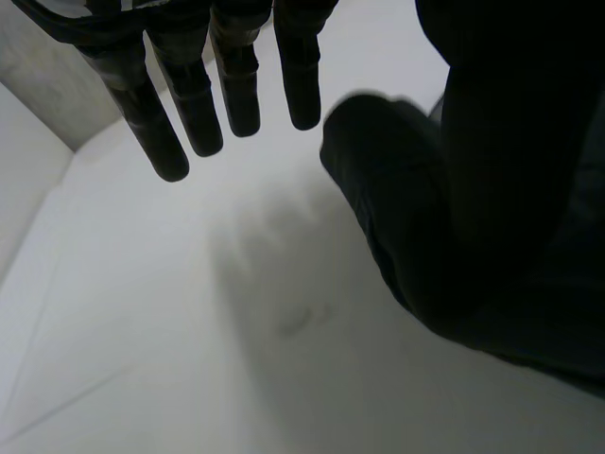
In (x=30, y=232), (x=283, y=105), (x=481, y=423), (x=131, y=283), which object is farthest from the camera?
(x=30, y=232)

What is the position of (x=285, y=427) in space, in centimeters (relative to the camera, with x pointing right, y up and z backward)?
(-0.6, -7.2, -13.6)

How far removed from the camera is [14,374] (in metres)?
0.233

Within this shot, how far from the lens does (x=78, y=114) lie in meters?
0.607

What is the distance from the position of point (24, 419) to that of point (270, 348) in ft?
0.488

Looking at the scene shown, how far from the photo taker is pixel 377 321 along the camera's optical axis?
147 mm

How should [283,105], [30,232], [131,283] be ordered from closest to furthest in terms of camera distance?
[131,283], [283,105], [30,232]

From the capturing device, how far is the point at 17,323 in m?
0.277

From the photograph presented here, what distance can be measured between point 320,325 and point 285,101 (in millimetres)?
242

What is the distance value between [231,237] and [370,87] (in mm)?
159

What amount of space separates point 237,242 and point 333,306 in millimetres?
86

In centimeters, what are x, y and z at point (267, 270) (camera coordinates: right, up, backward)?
(-1.9, -2.1, -19.6)

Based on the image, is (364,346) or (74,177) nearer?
(364,346)

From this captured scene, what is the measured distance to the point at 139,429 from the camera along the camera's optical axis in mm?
162

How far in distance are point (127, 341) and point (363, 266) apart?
13.9 centimetres

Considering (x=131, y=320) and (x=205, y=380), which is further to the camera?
(x=131, y=320)

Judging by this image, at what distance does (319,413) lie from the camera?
134 mm

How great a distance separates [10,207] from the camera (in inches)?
16.10

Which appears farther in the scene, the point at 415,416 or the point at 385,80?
the point at 385,80

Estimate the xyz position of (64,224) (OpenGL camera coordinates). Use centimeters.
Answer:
(-24.5, 0.6, -37.8)

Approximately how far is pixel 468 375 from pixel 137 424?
0.141 m

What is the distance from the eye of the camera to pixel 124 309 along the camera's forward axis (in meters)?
0.228

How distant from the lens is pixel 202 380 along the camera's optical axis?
16.5cm
